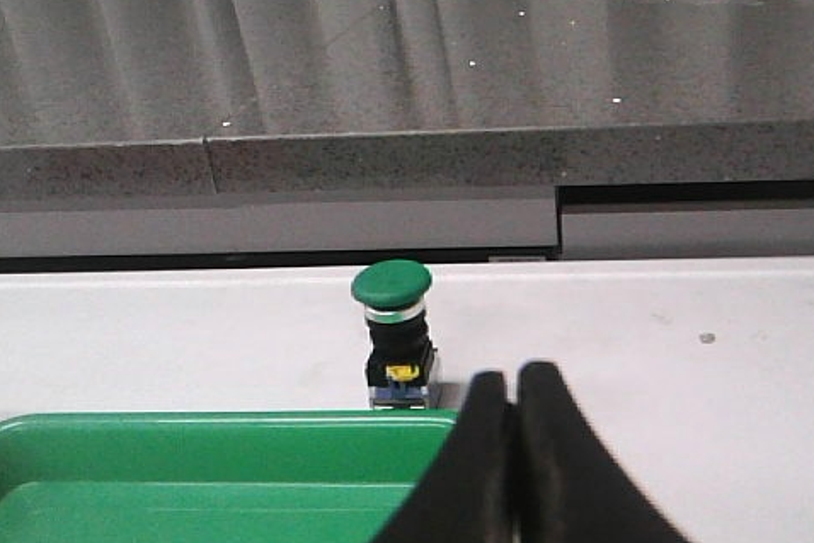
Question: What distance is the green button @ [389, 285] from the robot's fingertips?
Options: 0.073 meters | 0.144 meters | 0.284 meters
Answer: 0.284 meters

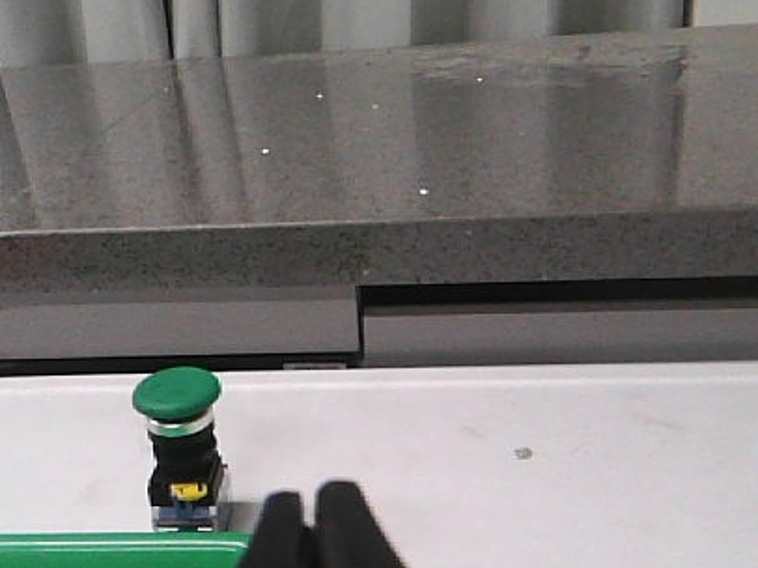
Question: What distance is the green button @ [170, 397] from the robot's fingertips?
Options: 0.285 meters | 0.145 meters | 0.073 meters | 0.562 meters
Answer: 0.285 meters

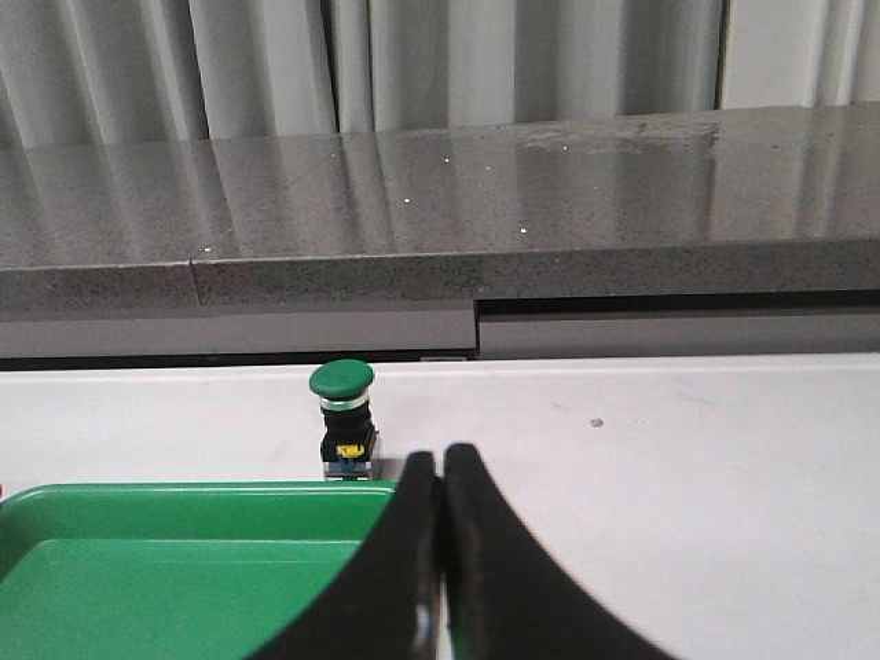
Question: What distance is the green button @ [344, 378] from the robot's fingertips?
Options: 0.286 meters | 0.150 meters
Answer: 0.286 meters

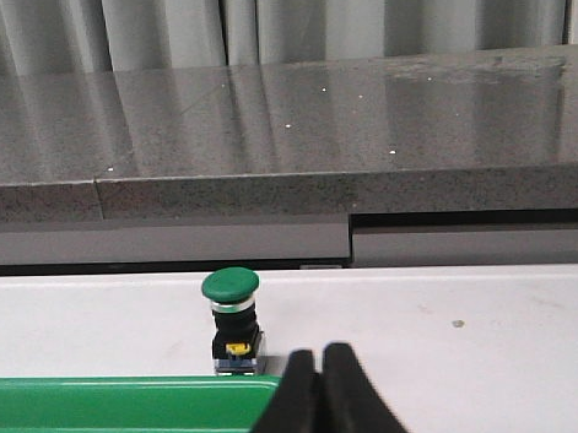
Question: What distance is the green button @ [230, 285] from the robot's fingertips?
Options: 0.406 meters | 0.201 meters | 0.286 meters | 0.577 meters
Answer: 0.286 meters

